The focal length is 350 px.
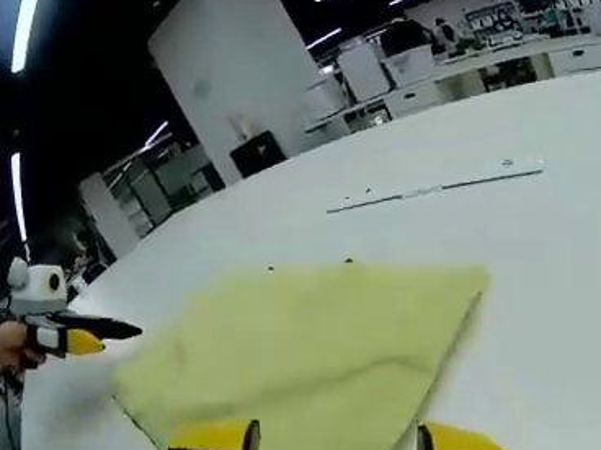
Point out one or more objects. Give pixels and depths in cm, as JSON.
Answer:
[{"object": "strip", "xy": [436, 188], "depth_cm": 37.6}]

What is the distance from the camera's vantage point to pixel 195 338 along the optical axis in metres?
0.34

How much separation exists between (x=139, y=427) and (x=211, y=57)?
10.220 ft

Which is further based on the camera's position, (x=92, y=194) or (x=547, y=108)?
(x=92, y=194)

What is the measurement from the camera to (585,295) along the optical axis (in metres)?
0.14

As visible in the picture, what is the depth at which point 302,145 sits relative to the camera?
9.643 ft

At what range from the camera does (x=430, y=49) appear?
6.991 ft

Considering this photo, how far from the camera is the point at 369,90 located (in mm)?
2310

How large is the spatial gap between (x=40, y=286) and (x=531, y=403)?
0.49m

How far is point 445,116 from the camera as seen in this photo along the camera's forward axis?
731 millimetres

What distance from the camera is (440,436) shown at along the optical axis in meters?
0.08

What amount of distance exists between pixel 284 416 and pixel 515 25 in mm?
6276

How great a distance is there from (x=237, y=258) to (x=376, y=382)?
14.89 inches

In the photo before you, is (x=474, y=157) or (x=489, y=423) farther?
(x=474, y=157)

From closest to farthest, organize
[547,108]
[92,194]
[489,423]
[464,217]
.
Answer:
[489,423] → [464,217] → [547,108] → [92,194]

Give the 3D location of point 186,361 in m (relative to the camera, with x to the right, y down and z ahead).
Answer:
(-0.113, 0.129, 0.304)

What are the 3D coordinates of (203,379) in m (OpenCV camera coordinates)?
(-0.085, 0.128, 0.263)

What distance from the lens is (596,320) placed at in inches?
4.88
